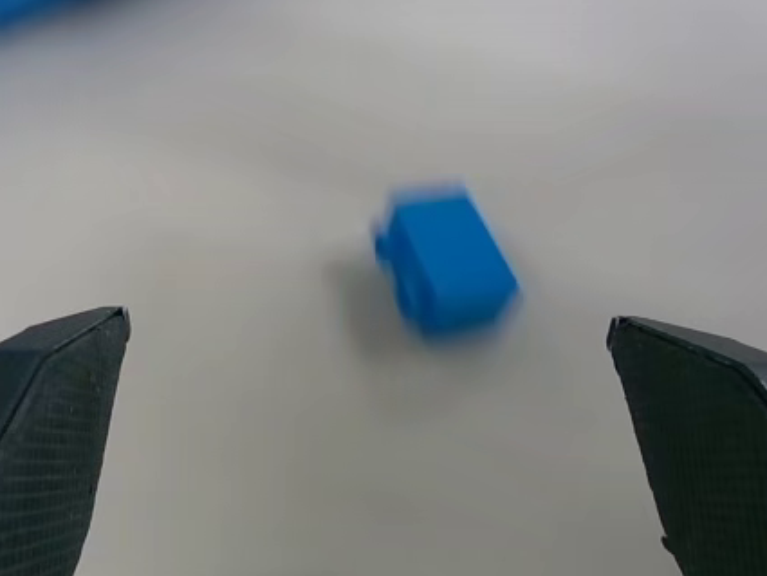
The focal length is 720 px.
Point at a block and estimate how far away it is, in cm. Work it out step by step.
Position in the image: (444, 260)
Opposite edges: (406, 191), (475, 329)
Size in pixels = √((475 − 406)² + (329 − 191)²) = 154 px
Real size ≈ 3.5 cm
Depth = focal length × real size ÷ size in pixels = 720 × 3.5 ÷ 154 = 16.4 cm
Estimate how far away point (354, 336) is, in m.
0.159
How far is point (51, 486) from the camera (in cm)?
7.2
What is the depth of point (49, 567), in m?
0.072
